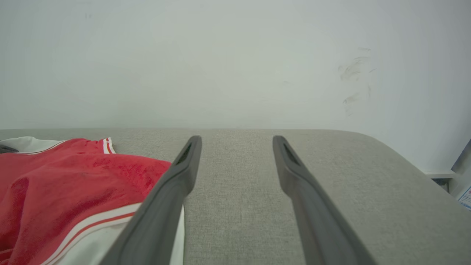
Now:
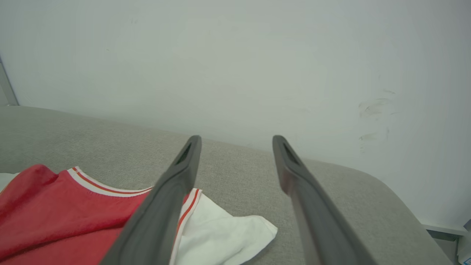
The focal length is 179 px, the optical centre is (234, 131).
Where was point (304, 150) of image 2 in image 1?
[292, 124]
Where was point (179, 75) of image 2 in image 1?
[149, 67]
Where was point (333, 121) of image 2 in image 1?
[315, 88]
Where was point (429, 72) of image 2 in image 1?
[400, 23]
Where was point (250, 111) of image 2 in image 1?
[232, 93]
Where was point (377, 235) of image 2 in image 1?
[381, 185]
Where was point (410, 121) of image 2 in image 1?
[389, 75]
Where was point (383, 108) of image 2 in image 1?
[361, 67]
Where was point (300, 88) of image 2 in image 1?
[278, 60]
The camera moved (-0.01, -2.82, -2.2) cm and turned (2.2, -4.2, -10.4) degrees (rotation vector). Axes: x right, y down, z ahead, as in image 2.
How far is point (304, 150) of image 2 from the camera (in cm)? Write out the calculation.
In image 1: (292, 124)
Lens distortion: small
Corrected for the turn = (292, 124) rotated by (-2.2, 4.2, 10.4) degrees = (307, 143)
Shift in y = 143 - 150 = -7 px, too small to triangulate
Estimated depth ≈ 59.8 cm
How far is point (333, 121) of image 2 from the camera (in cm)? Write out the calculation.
In image 1: (315, 88)
Lens distortion: small
Corrected for the turn = (315, 88) rotated by (-2.2, 4.2, 10.4) degrees = (337, 111)
Shift in y = 111 - 121 = -10 px
Pixels from centre = 111 - 131 = -20 px
Depth = (focal length × move down - pixels from centre × move ahead) / shift = (179 × (-2.82) - (-20) × (-2.2)) / (-10) = (-504.78 - 44) / (-10) = -548.78 / (-10) = 54.9 cm
